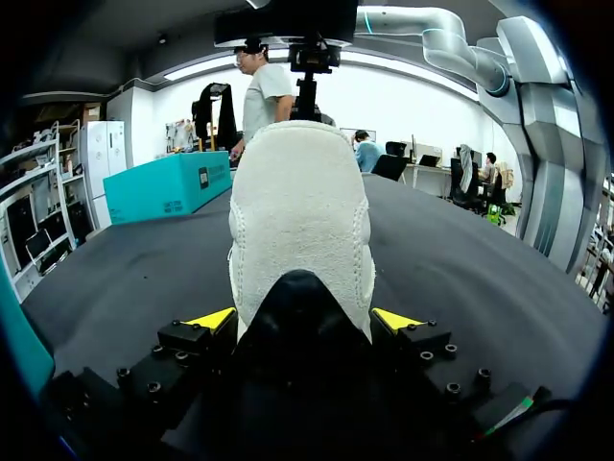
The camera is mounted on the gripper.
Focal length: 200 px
Relative to the camera, the spot at (470, 173) sits at a depth of 6.0 feet.
Relative to the camera, the spot at (375, 284) sits at a depth of 0.6 feet.
Relative to the camera, the spot at (442, 93) sits at a depth of 8.3 feet.
Relative to the camera, the spot at (420, 250) sits at a depth of 0.7 feet.
Relative to the camera, the spot at (352, 93) sits at a depth of 8.5 feet.
Relative to the camera, the spot at (355, 137) sits at a depth of 8.1 feet.
The depth of the spot at (143, 230) is 1.1 feet.
